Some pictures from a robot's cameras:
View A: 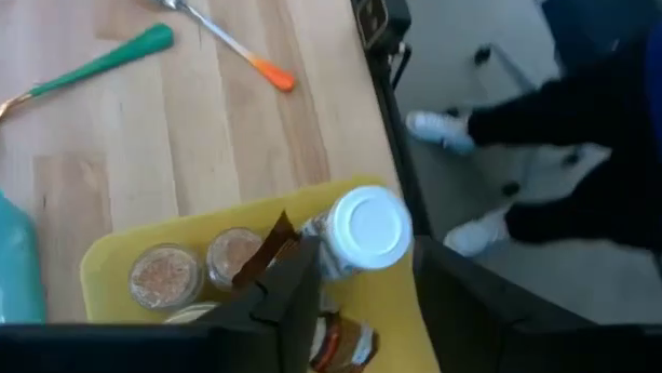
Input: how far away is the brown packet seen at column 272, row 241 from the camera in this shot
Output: 21.9 centimeters.
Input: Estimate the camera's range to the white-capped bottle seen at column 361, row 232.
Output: 18.3 centimeters.
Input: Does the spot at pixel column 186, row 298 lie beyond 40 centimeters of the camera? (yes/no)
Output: No.
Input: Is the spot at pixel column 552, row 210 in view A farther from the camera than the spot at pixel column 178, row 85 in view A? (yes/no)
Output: Yes.
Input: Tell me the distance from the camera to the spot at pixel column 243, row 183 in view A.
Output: 28.1 centimeters.
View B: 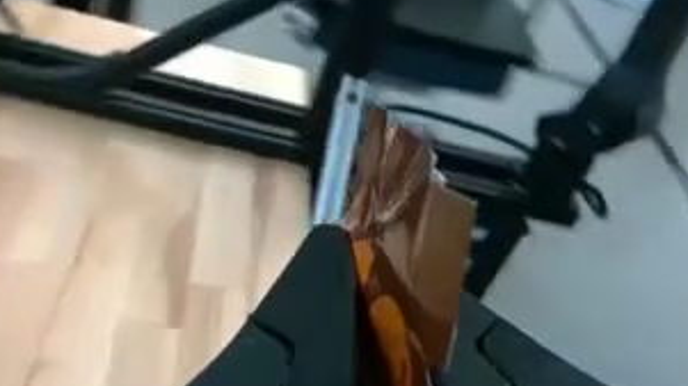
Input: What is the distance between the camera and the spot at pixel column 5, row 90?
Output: 64.1 centimeters.
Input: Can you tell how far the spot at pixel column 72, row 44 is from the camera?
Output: 73.2 centimeters.
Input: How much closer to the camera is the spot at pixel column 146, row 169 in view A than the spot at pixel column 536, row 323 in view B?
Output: 170.7 centimeters.
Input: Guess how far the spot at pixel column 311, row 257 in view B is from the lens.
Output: 9.3 centimeters.
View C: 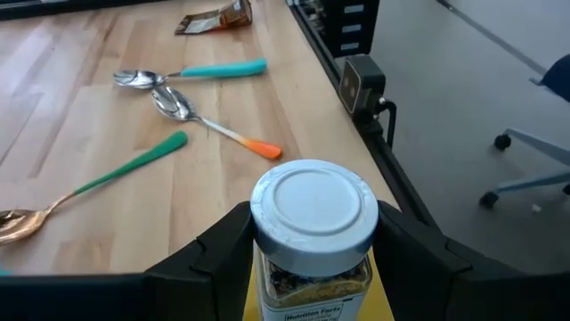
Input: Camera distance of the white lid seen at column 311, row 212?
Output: 9.3 centimeters.
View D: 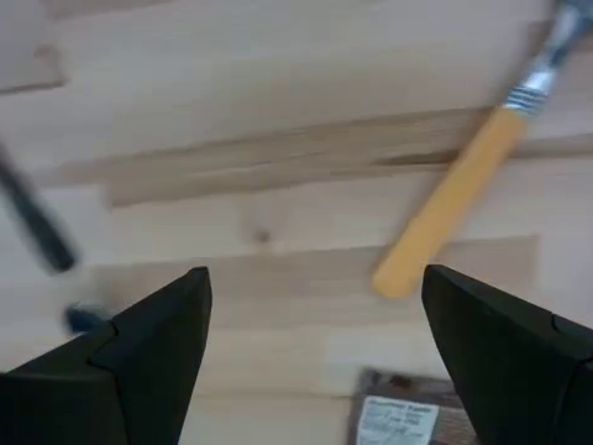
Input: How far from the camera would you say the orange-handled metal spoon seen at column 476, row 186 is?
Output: 16.7 centimeters.
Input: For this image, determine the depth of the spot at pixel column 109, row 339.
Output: 6.7 centimeters.
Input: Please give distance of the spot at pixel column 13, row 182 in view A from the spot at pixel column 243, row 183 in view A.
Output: 15.0 centimeters.
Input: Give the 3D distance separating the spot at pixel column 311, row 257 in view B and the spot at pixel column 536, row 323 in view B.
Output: 196.6 centimeters.
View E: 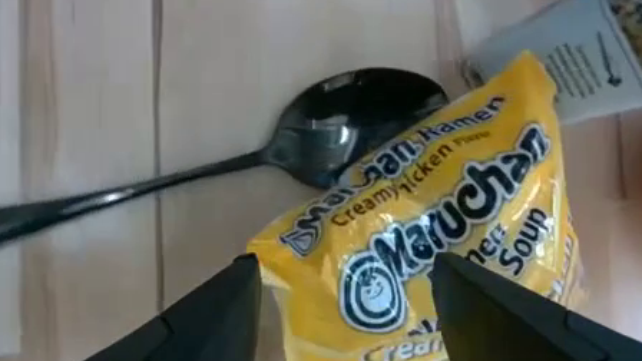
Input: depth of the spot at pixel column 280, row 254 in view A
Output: 21.9 centimeters.
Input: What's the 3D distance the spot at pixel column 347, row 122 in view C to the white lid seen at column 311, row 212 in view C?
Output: 22.8 centimeters.
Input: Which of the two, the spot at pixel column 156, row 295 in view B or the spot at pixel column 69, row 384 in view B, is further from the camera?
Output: The spot at pixel column 156, row 295 in view B.
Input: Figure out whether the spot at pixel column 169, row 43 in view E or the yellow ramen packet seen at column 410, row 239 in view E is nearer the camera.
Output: The yellow ramen packet seen at column 410, row 239 in view E.
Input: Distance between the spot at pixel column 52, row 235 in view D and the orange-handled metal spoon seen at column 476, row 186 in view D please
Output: 20.2 centimeters.
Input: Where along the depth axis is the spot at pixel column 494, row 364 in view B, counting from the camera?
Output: 6.8 centimeters.
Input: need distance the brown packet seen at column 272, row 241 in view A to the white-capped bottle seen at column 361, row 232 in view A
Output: 6.4 centimeters.
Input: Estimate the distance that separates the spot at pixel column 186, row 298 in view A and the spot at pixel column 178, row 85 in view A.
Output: 17.4 centimeters.
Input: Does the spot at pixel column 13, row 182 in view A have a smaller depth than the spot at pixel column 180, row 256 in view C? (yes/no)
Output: No.
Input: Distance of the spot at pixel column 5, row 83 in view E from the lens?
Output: 15.5 centimeters.
